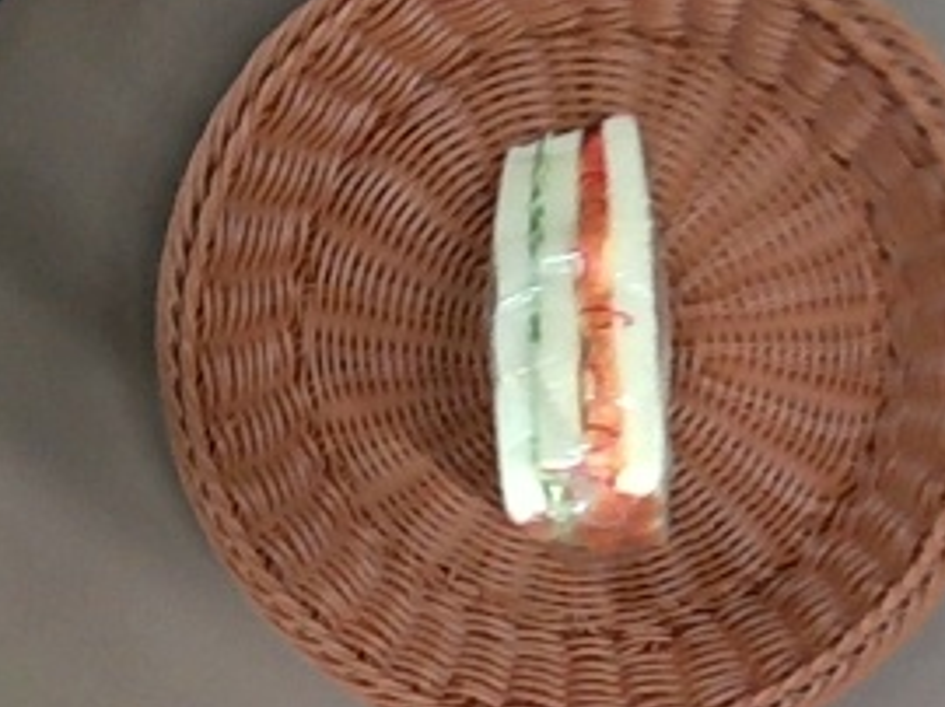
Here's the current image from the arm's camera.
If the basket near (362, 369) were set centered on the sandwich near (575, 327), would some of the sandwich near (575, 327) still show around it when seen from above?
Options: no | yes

no

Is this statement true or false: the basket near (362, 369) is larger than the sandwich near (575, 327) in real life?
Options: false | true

true

